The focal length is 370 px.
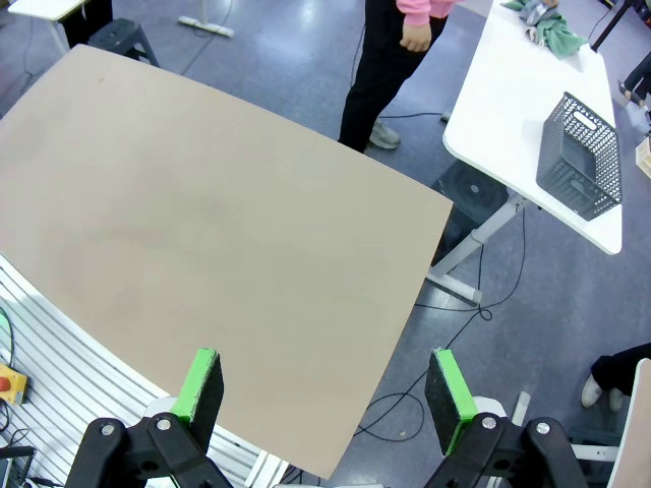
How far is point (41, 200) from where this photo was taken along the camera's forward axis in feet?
2.101

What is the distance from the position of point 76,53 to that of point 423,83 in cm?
197.3

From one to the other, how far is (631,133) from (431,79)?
6.918 ft

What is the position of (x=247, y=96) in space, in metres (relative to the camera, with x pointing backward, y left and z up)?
(-1.943, 0.453, 0.895)

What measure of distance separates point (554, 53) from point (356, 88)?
2.716 feet

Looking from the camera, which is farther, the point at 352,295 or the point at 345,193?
the point at 345,193

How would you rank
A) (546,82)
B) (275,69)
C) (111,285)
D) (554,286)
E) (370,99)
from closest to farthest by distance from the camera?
(111,285) → (546,82) → (370,99) → (554,286) → (275,69)

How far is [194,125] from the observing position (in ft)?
2.462

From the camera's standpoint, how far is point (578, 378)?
1.549 m

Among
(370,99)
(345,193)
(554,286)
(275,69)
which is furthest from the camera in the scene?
(275,69)

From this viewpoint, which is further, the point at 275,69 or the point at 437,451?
the point at 275,69

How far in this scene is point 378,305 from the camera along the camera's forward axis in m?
0.654

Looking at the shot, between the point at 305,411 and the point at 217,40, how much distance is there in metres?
2.398

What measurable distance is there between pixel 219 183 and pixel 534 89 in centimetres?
100.3

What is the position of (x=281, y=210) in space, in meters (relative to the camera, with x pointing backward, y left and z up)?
(-0.699, 0.088, 0.080)

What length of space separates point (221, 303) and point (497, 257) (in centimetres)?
153.8

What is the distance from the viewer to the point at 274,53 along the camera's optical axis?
2107 mm

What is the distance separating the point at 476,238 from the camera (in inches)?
47.96

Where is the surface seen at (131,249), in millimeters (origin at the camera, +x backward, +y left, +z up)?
(-632, 370, 7)

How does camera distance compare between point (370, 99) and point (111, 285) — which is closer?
point (111, 285)

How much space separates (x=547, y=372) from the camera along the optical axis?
1.547 meters

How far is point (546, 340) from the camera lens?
5.277 feet

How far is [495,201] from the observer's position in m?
1.344
